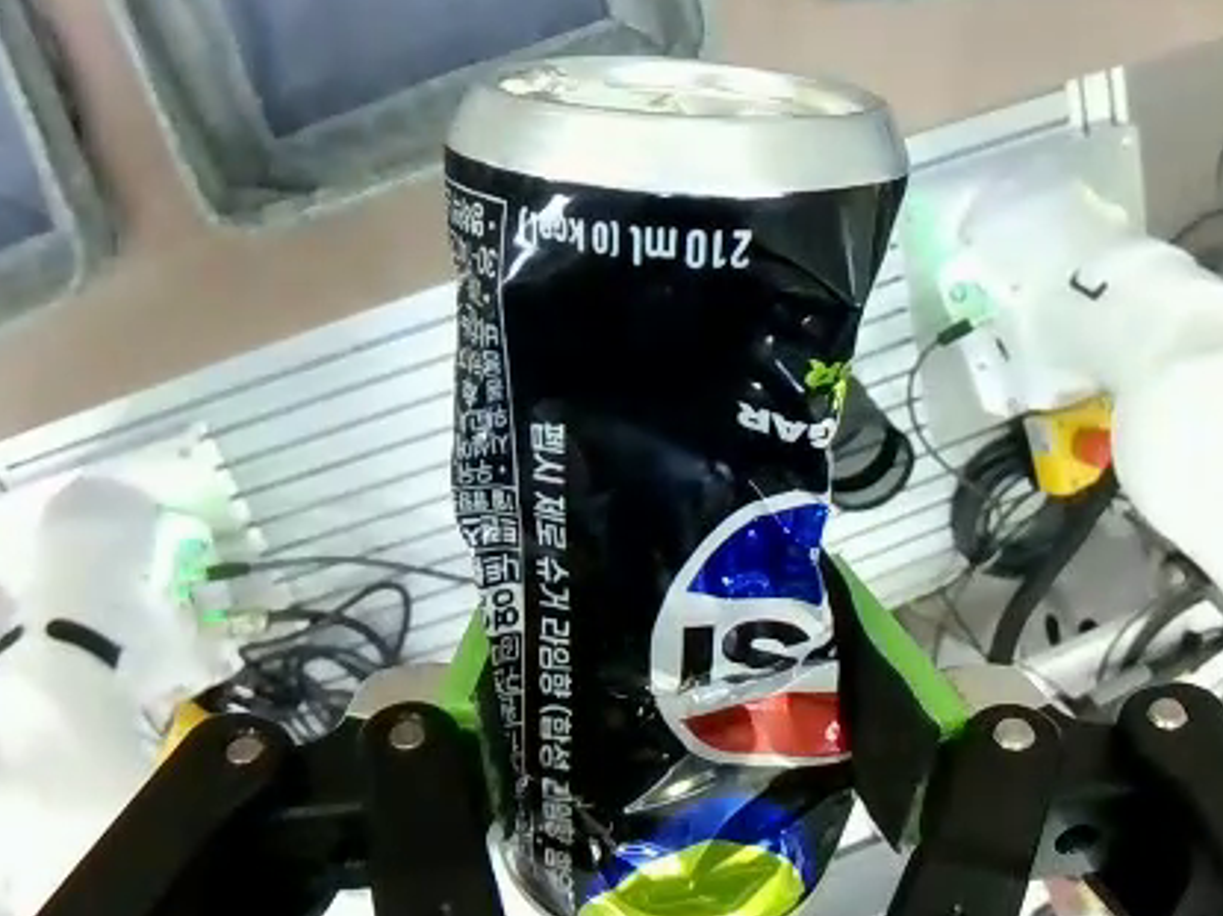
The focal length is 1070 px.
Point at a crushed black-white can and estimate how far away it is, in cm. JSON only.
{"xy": [664, 478], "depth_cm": 11.1}
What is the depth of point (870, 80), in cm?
64.6
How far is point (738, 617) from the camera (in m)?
0.115
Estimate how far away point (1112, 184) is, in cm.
84.9
